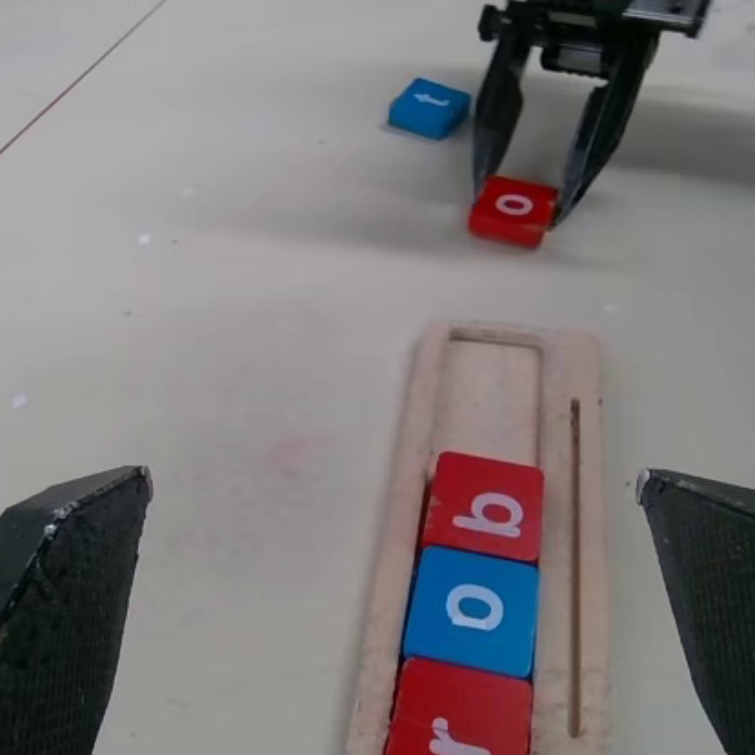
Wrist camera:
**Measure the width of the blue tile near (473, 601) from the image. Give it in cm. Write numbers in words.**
three centimetres

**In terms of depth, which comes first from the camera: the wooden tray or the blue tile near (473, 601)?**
the blue tile

